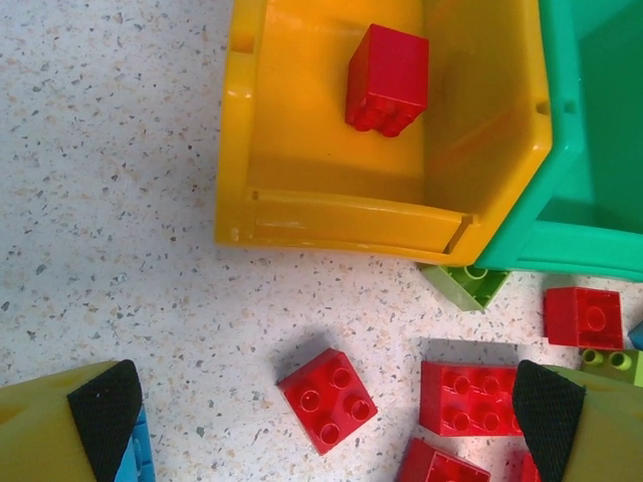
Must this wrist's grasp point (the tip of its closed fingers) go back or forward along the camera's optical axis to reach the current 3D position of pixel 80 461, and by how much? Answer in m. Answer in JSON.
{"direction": "back", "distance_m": 0.021}

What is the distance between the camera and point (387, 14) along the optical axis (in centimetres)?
23.0

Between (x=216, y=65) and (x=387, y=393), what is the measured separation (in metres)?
0.187

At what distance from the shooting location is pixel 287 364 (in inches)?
7.23

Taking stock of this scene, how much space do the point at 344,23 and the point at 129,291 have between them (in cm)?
18.3

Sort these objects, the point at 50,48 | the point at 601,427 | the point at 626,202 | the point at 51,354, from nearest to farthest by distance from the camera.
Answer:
the point at 601,427 → the point at 51,354 → the point at 50,48 → the point at 626,202

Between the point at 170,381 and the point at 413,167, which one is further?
the point at 413,167

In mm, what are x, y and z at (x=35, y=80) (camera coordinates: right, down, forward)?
(-129, -72, 175)

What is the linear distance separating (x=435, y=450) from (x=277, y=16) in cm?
23.1

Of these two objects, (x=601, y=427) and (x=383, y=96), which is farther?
(x=383, y=96)

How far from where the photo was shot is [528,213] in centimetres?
16.5

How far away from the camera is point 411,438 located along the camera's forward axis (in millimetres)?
193

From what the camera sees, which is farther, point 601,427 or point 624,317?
point 624,317

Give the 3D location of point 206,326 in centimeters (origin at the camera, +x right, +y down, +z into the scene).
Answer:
(-5.2, 3.9, 17.7)

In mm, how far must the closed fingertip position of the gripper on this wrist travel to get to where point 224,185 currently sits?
79

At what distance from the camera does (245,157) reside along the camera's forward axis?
13.2cm

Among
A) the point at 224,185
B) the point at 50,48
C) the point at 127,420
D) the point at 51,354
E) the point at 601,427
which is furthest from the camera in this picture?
the point at 50,48

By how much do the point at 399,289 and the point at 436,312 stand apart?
2.5cm

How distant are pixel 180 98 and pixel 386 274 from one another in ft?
0.446

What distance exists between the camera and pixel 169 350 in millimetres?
171

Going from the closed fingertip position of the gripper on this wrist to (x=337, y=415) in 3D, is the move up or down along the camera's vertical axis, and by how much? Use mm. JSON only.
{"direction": "down", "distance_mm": 41}

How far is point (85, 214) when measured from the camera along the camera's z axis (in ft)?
0.563

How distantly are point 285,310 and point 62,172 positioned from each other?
11.8 cm

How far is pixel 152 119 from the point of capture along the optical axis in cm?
18.6

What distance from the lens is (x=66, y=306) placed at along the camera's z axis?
164 mm

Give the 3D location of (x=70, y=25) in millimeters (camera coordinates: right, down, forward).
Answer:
(-119, -102, 183)

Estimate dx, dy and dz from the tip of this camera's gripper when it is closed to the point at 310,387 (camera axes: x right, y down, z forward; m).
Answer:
(-0.006, 0.028, 0.073)
